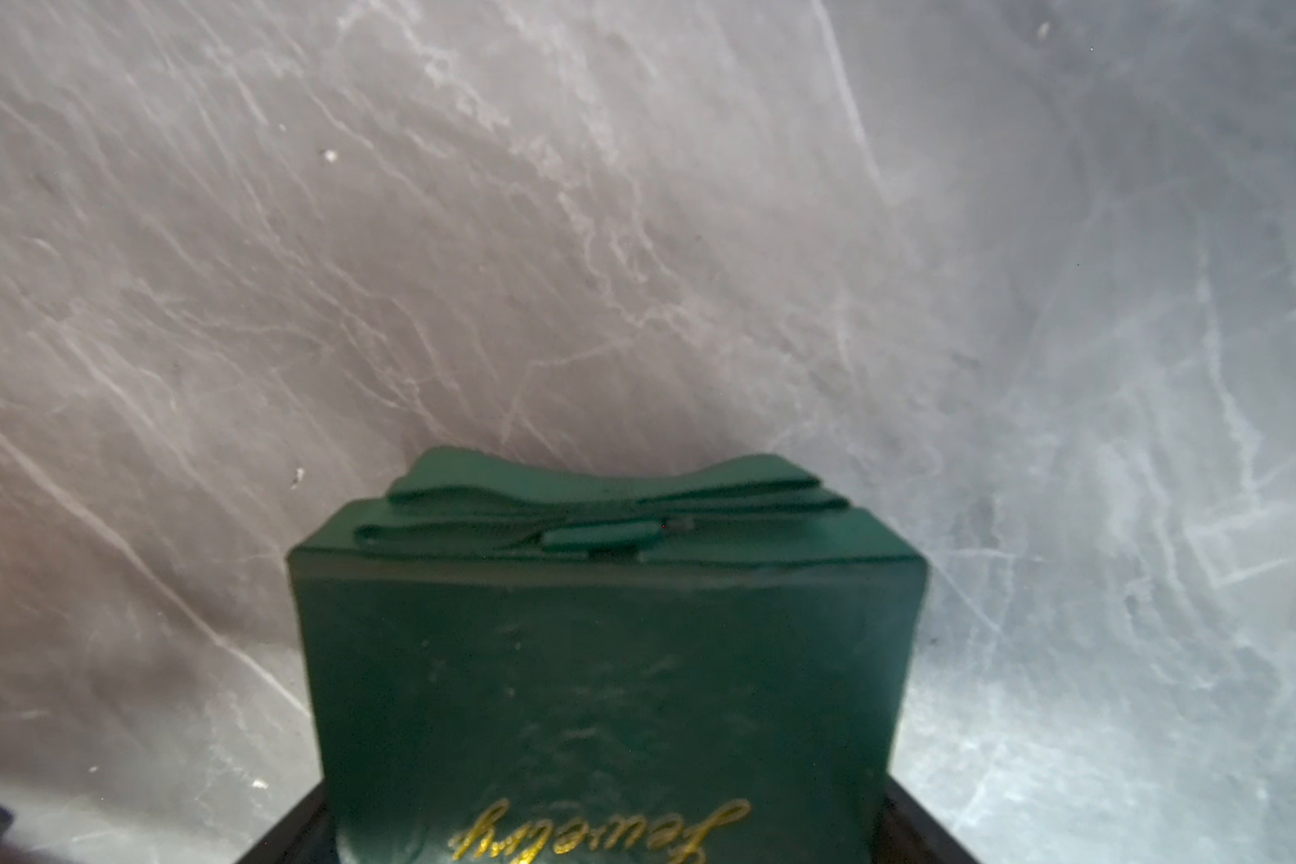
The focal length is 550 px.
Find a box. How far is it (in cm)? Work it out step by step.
Pixel: (571, 843)
Edge pixels: (315, 714), (896, 714)
Size in the image = 896 - 315 = 581 px
True size ≈ 8.0 cm
Distance from the camera = focal length * true size / size in the image = 550 * 8.0 / 581 = 7.6 cm
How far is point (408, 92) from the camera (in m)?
0.089
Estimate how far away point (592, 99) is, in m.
0.089
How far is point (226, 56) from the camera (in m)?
0.087
